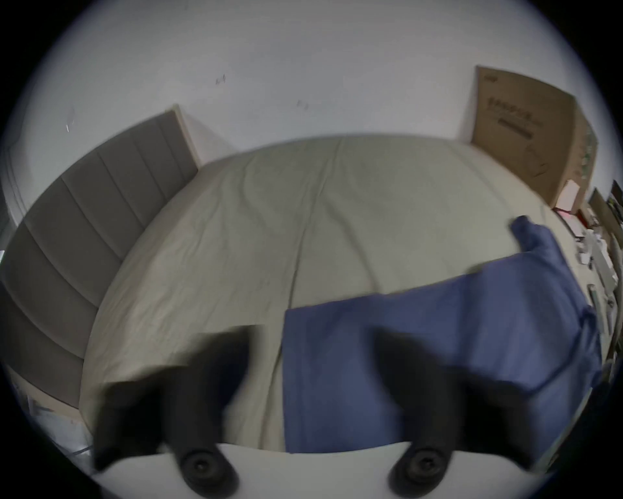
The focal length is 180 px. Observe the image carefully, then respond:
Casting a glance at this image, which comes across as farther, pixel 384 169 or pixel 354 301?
pixel 384 169

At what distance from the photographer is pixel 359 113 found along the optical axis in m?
0.662

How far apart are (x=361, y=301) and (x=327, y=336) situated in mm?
57

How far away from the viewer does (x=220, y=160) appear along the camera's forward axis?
76.8 centimetres

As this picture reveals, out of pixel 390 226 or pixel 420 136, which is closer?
pixel 390 226

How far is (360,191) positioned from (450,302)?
27.5 cm

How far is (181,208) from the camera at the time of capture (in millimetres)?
481

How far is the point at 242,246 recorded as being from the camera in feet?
1.006

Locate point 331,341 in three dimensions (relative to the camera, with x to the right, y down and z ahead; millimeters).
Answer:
(21, 96, 179)

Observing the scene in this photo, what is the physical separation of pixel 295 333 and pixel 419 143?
0.806 meters

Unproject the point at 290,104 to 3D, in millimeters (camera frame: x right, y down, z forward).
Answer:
(-90, -633, 635)

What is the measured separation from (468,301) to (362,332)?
14.9 centimetres

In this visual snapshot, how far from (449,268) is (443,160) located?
1.552 ft

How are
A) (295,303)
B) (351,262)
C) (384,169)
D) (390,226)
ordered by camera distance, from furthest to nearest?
(384,169) > (390,226) > (351,262) > (295,303)

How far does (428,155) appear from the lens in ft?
1.623

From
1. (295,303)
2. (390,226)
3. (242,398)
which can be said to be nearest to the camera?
(242,398)

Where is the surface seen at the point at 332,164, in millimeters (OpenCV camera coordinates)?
(58, -240, 482)

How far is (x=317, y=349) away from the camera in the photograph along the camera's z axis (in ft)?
0.579

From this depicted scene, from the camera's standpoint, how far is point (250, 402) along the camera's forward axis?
5.68 inches

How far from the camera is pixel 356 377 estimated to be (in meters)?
0.151

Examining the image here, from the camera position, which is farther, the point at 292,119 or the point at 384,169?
the point at 292,119

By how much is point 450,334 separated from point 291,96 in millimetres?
912

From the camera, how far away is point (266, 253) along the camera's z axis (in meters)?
0.285
